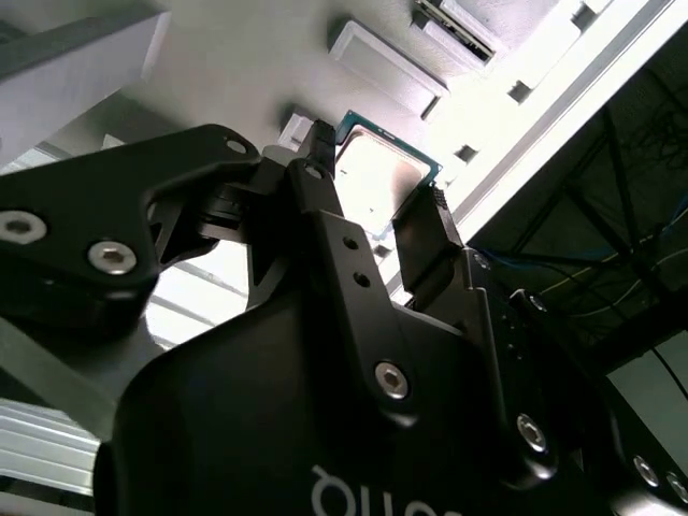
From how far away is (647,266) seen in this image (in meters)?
0.893

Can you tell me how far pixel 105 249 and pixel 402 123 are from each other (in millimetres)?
178

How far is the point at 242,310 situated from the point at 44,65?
0.702 ft

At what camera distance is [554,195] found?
1176 millimetres

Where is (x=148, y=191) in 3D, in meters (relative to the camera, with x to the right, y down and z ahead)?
(-0.037, -0.012, 0.081)

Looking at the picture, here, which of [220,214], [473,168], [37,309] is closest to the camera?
[37,309]

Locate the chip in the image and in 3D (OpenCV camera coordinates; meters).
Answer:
(383, 180), at (0.015, -0.027, 0.152)

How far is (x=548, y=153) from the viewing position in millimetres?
233

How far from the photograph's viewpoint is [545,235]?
125.6cm

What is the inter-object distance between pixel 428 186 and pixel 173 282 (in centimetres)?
20.3

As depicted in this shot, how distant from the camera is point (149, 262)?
0.068 metres

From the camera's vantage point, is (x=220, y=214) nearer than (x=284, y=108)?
Yes

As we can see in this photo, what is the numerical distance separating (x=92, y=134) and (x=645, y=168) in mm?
1345

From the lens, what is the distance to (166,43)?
7.62 inches

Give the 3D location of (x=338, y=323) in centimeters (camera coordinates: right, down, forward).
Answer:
(-0.1, 1.1, 7.4)

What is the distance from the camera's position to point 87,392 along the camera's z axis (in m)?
0.060

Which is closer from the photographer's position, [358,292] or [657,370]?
[358,292]

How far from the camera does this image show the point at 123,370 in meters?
0.064
